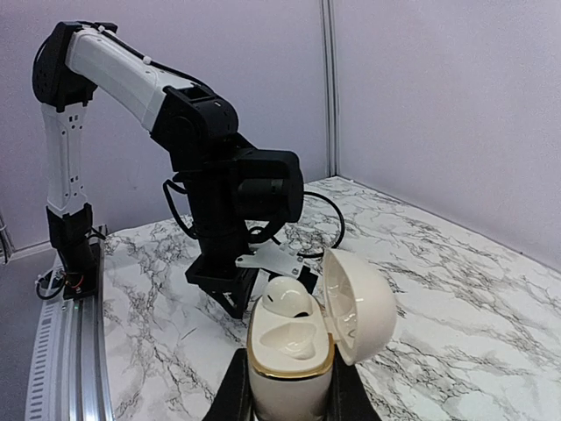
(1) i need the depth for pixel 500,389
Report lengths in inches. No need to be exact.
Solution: 9 in.
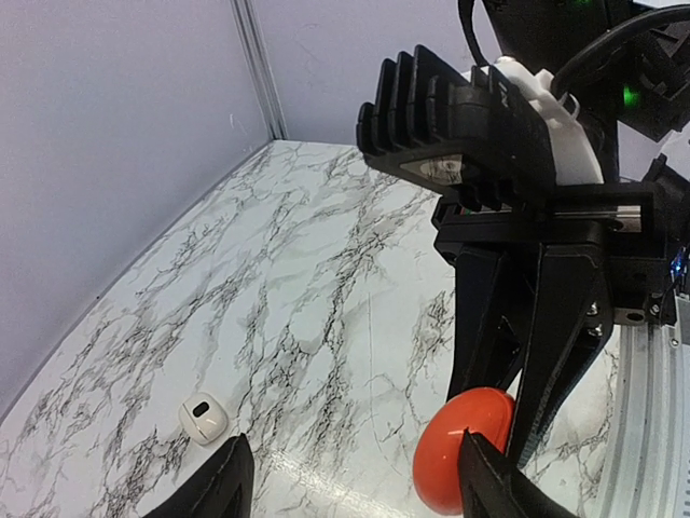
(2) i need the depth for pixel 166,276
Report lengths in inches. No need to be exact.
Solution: 20 in.
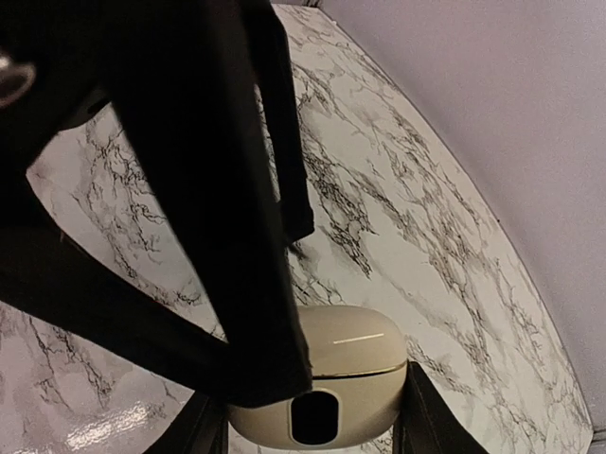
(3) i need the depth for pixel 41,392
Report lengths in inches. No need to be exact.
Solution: 7 in.
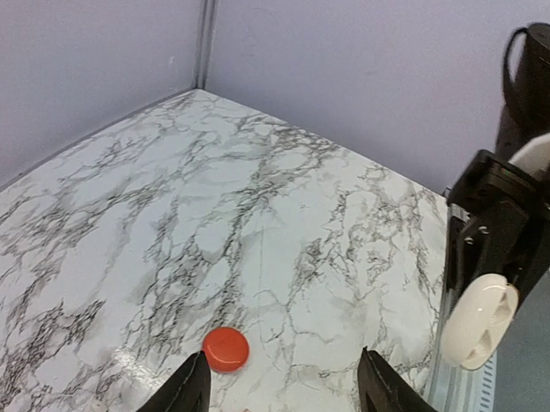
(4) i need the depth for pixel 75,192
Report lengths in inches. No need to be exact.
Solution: 16 in.
